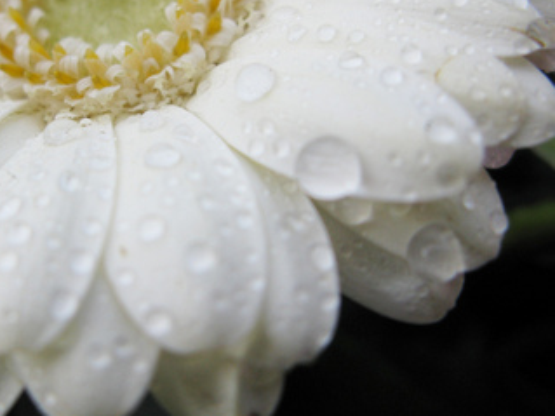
1. Estimate the white petal at pixel (341, 126)'s real width, not how big it looks in the image. No need to be exact.
1 centimeter
